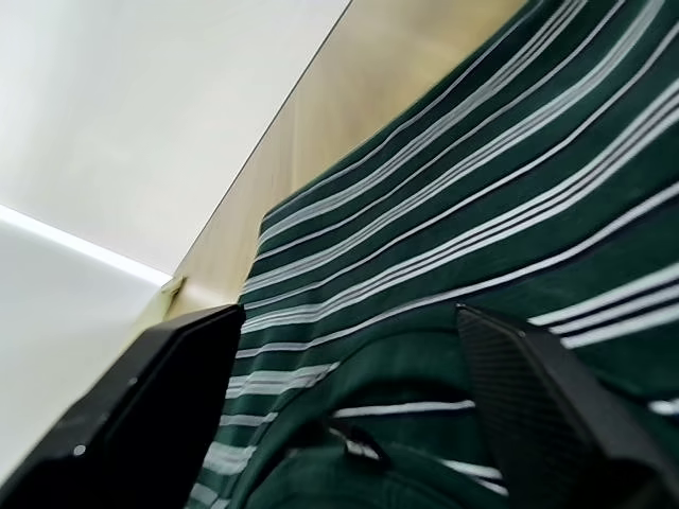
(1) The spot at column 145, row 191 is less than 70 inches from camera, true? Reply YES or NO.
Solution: YES.
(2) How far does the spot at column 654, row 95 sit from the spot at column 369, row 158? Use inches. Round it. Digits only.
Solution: 6
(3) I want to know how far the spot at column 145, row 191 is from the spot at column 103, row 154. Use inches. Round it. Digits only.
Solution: 4
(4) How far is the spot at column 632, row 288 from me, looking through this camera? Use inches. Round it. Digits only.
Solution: 3
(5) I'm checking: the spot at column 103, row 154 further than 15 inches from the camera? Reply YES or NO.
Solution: YES.
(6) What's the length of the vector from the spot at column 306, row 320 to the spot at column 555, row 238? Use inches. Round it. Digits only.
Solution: 5
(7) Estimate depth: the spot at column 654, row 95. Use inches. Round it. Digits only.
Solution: 4
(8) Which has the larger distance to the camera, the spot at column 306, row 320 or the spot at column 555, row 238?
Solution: spot at column 306, row 320
